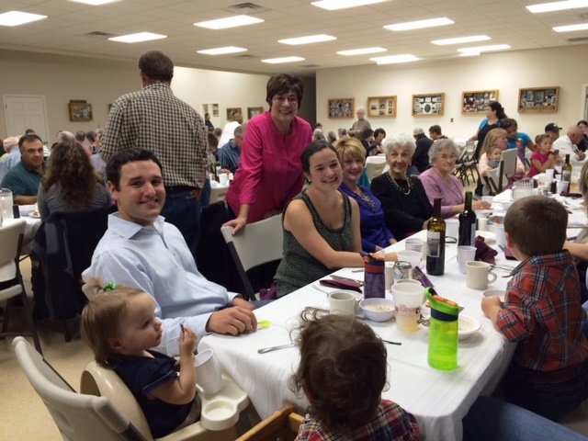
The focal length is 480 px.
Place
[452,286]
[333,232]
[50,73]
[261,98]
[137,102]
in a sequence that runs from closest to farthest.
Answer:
1. [452,286]
2. [333,232]
3. [137,102]
4. [50,73]
5. [261,98]

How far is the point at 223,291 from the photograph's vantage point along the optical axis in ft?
6.43

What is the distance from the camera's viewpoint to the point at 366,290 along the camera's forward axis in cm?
165

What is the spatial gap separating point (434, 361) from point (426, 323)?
9.8 inches

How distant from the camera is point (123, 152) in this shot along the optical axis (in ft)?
5.82

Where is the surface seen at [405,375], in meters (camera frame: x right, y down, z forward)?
(0.28, 0.38, 1.18)

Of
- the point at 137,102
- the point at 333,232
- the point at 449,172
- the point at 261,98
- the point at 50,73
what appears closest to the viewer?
the point at 333,232

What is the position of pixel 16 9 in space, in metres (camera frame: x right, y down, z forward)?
(-3.75, -2.84, 6.44)

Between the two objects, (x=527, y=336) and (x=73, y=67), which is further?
(x=73, y=67)

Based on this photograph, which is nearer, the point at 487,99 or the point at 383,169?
the point at 383,169

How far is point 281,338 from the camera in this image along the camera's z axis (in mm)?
1400

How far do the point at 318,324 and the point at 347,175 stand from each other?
73.7 inches

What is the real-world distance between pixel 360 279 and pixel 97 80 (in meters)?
11.5

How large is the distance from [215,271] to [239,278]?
0.50 ft

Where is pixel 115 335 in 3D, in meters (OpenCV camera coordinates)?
(-0.47, 0.30, 1.25)

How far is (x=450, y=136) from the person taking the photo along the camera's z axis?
43.4 ft

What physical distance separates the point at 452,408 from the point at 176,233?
4.29 ft

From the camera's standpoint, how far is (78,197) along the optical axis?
10.2 ft

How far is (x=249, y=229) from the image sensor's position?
2.43 meters

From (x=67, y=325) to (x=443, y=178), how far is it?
9.46 feet

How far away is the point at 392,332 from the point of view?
142cm

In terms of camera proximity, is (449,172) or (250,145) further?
(449,172)

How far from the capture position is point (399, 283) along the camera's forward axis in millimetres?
1566
